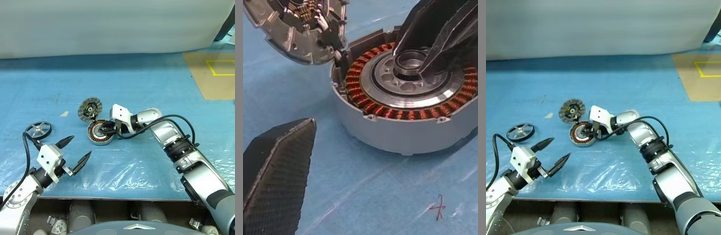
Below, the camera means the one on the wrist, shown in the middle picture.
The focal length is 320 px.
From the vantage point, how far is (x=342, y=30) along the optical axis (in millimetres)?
199

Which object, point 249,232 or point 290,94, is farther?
point 290,94

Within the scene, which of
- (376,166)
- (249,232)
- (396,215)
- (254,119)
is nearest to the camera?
(249,232)

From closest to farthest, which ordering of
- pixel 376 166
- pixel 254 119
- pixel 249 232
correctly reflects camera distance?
1. pixel 249 232
2. pixel 376 166
3. pixel 254 119

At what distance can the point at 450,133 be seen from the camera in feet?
0.52

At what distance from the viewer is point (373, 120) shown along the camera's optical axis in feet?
0.51

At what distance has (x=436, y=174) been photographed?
0.544 ft

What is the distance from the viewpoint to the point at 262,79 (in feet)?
0.80

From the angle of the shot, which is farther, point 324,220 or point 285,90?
point 285,90

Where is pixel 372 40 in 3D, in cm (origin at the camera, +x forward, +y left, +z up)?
(20.9, -0.8, 5.1)

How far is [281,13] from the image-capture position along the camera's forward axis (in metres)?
0.16

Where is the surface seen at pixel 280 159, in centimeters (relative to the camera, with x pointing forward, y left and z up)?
(8.0, 1.9, -1.0)

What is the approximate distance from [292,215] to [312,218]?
0.07 metres

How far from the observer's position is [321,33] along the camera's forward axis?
18.2 cm

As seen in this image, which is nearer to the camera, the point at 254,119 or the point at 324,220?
the point at 324,220

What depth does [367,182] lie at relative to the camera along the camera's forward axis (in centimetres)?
16.7

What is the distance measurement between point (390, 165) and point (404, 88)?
4.2cm

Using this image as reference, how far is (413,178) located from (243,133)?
11.0 centimetres

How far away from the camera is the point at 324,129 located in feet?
0.65

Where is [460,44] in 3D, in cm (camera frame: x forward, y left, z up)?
(16.6, -5.4, 3.9)

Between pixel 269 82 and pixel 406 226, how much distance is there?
0.486 feet

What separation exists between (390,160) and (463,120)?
4.5 cm

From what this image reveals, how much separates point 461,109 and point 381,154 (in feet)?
0.17
